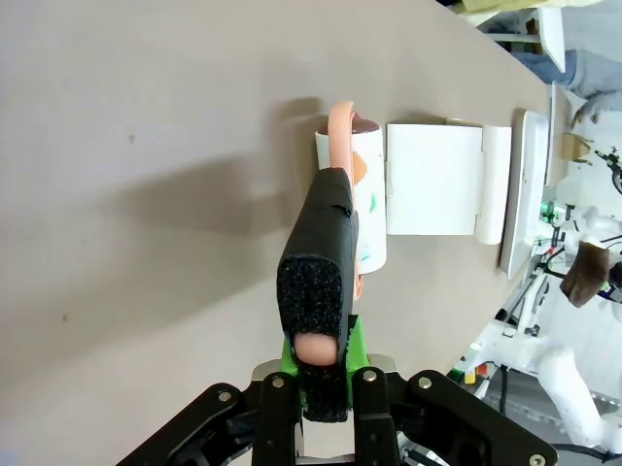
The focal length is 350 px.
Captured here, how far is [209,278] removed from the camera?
0.20 meters

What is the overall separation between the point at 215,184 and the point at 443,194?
0.20m

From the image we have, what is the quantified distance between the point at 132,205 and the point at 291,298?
10.8cm

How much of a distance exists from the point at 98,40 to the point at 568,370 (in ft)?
3.60

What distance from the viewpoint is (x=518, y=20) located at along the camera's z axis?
2.39 metres

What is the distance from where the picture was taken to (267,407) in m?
0.09

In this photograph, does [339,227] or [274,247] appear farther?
[274,247]

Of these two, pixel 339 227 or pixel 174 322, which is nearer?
pixel 339 227

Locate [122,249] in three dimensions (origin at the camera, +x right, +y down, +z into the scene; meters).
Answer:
(-0.098, -0.001, 0.159)

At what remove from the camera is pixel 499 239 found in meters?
0.30

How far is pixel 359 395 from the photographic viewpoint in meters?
0.10

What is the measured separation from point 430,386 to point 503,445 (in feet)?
0.11

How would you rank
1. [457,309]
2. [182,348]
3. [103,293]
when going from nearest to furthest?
1. [103,293]
2. [182,348]
3. [457,309]

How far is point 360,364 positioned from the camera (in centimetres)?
11.6

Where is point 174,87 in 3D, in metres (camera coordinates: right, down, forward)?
(-0.073, -0.083, 0.156)

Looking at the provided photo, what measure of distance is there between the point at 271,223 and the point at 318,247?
12.9 cm

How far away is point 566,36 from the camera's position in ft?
7.59

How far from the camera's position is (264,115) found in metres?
0.20

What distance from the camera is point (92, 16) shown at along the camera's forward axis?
11.2 centimetres

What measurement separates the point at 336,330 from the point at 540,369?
1.00 metres

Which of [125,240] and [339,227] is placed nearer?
[339,227]

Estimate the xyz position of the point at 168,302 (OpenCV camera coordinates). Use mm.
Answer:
(-84, 29, 185)

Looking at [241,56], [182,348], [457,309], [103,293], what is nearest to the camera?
[103,293]
